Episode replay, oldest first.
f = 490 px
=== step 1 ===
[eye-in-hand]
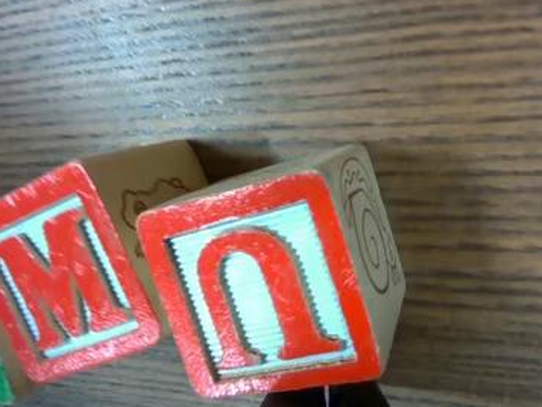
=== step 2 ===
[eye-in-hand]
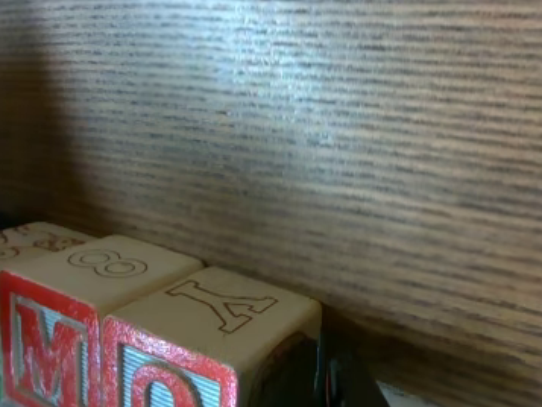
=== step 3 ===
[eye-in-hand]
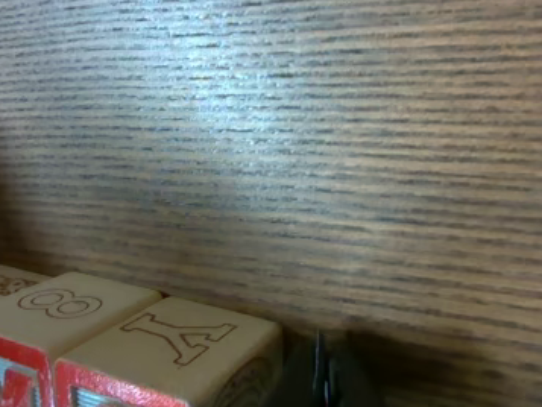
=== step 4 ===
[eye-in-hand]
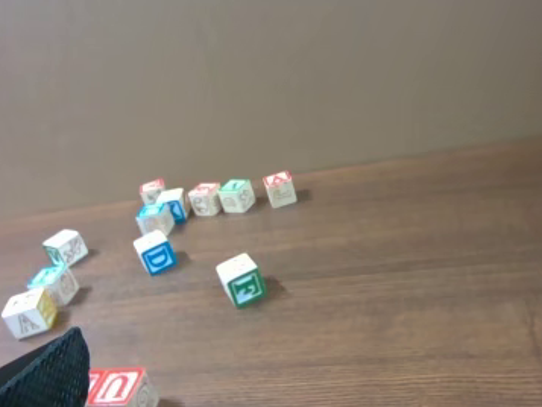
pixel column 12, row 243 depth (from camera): 69.0 cm
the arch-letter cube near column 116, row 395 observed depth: 33.8 cm
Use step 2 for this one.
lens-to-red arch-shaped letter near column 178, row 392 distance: 8.6 cm
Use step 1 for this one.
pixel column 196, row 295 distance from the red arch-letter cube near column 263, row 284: 1.0 cm
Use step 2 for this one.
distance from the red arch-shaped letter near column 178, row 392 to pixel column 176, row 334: 0.9 cm
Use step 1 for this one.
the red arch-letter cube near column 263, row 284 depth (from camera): 6.8 cm
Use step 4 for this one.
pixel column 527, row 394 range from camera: 28.0 cm
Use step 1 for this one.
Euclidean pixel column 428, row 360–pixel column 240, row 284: 4.8 cm
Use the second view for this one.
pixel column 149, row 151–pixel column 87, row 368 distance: 5.1 cm
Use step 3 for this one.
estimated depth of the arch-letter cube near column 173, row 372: 8.8 cm
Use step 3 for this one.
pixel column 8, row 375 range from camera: 9.9 cm
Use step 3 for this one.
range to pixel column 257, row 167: 10.1 cm
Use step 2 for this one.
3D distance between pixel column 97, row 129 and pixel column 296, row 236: 6.1 cm
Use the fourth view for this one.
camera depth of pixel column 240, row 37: 58.0 cm
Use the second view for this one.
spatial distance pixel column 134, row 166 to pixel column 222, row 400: 6.5 cm
